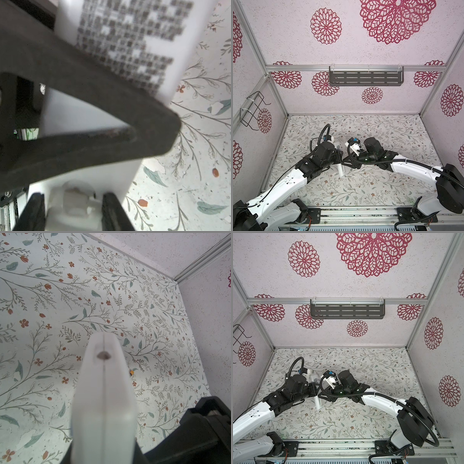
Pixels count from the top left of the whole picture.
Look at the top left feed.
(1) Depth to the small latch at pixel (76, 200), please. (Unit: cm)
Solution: 9.6 cm
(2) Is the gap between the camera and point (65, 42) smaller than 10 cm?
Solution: yep
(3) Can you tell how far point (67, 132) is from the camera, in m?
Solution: 0.081 m
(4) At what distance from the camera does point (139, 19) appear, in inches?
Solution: 2.4 in
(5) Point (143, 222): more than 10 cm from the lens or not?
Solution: yep
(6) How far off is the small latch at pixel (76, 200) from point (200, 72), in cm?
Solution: 25.1 cm
